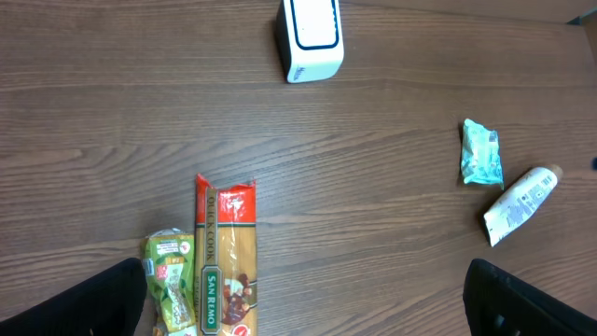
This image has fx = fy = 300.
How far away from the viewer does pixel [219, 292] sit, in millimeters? It's about 368 millimeters away.
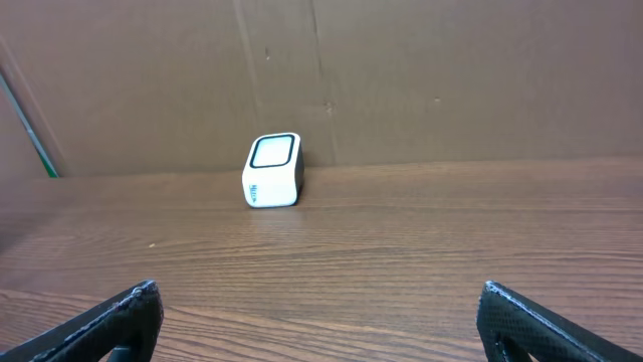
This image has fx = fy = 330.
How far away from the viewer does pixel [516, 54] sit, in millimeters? It's about 501 millimeters away.
